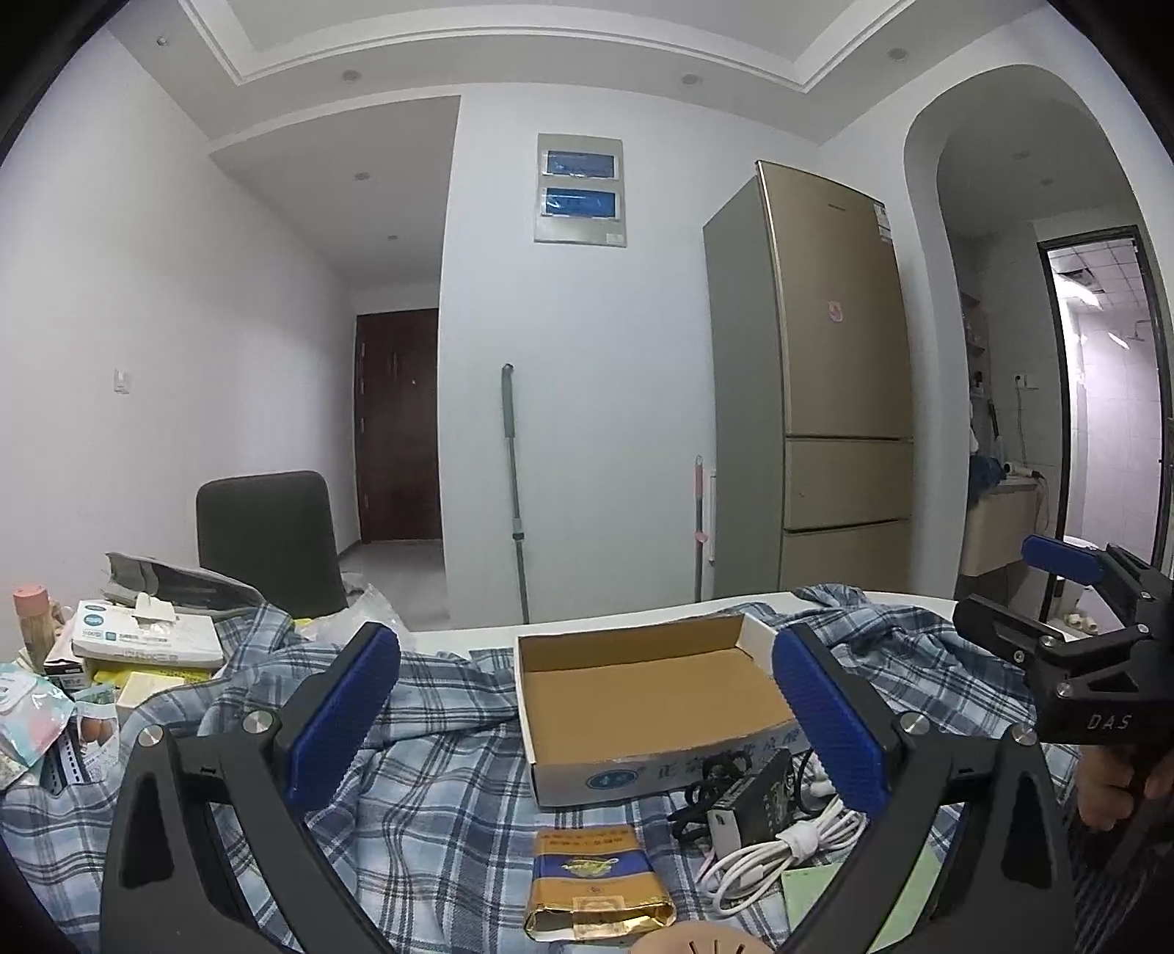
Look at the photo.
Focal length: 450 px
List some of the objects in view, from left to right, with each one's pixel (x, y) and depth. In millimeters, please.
1. black chair: [273, 534], 848 mm
2. open cardboard box: [605, 715], 336 mm
3. black power adapter: [758, 806], 179 mm
4. gold refrigerator: [812, 373], 1066 mm

